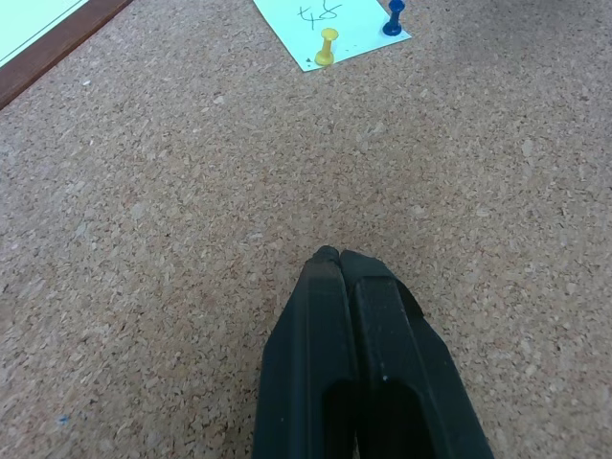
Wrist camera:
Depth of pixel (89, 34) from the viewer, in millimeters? 171 millimeters
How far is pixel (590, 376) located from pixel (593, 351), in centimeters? 0.7 centimeters
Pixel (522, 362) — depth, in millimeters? 91 millimeters
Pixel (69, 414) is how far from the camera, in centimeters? 9.0 centimeters
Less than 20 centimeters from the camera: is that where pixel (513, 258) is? yes
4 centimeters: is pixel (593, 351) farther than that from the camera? yes
